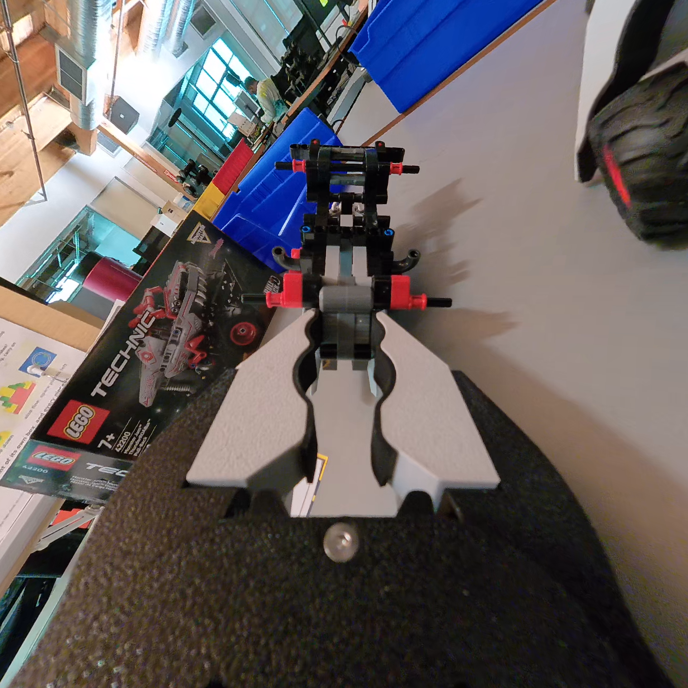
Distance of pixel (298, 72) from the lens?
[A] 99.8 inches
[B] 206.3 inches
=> A
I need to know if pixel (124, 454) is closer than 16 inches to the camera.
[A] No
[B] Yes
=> B
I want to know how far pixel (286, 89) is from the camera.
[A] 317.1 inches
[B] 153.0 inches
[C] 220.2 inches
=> B
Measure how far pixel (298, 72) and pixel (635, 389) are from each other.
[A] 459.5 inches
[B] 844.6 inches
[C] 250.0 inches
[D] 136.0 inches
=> D
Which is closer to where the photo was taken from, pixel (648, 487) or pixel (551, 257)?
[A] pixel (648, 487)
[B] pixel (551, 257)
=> A
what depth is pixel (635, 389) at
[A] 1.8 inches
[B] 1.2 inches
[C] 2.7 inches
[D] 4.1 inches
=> D
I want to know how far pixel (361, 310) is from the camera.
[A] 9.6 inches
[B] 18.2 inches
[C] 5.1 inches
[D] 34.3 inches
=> C
